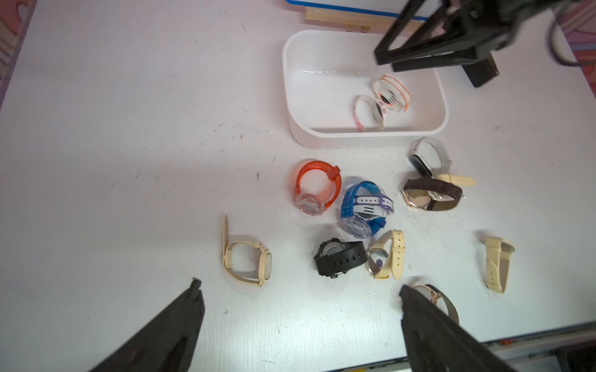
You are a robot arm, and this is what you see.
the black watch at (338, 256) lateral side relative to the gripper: right
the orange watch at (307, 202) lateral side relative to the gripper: right
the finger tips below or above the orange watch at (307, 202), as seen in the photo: below
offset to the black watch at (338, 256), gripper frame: right by 4.5 cm, then down by 8.8 cm, then forward by 11.3 cm
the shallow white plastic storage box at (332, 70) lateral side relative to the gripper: right
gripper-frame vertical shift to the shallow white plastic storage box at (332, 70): up by 8.8 cm
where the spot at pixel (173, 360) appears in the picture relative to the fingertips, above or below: below
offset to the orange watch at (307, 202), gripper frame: right by 1.1 cm, then down by 5.5 cm, then forward by 16.9 cm
